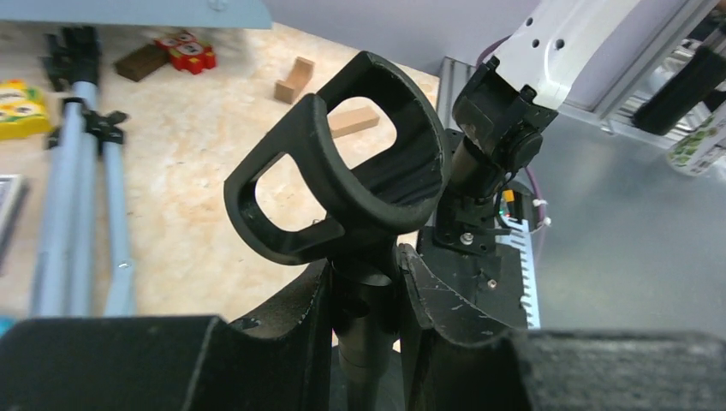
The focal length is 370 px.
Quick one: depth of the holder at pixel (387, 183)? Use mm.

106

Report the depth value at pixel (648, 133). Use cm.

66

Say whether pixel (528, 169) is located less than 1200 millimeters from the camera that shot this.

Yes

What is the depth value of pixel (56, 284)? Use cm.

23

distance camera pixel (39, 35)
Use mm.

445

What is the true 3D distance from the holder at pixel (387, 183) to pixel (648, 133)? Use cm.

76

